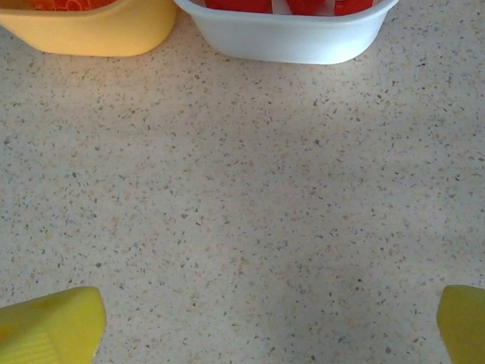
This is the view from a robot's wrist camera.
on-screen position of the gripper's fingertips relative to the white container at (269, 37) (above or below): Below.
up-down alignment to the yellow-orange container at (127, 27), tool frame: 6 cm up.
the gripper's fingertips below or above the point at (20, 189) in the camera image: Below.
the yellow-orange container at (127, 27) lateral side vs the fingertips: Left.
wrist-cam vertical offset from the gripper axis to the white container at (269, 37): 6 cm up.
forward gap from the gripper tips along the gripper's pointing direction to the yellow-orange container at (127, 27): 20 cm.
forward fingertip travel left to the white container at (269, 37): 18 cm.
